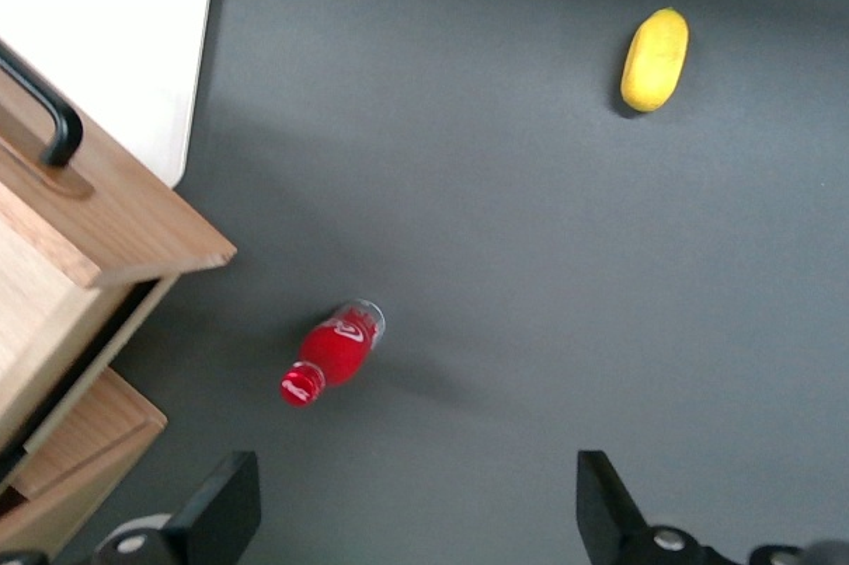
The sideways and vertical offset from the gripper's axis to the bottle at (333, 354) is 8 centimetres to the left and 5 centimetres down.
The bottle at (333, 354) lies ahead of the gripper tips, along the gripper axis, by 28 centimetres.
